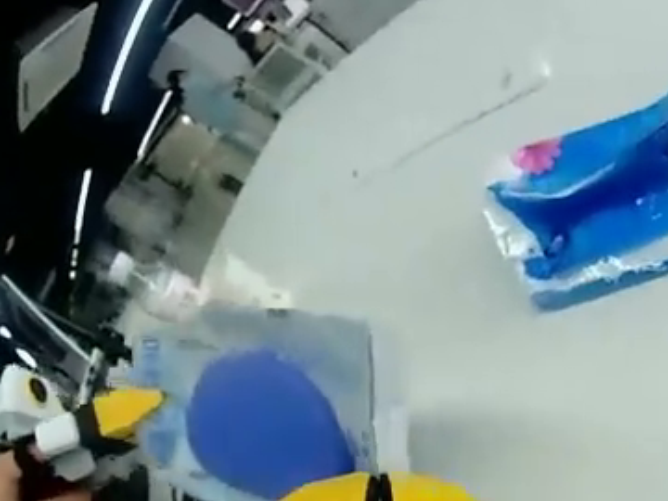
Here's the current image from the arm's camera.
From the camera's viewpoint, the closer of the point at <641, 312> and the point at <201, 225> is the point at <641, 312>.
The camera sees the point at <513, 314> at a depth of 0.184 meters.
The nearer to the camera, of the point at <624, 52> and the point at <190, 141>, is the point at <624, 52>.
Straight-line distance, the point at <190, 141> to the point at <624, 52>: 5.303 meters.
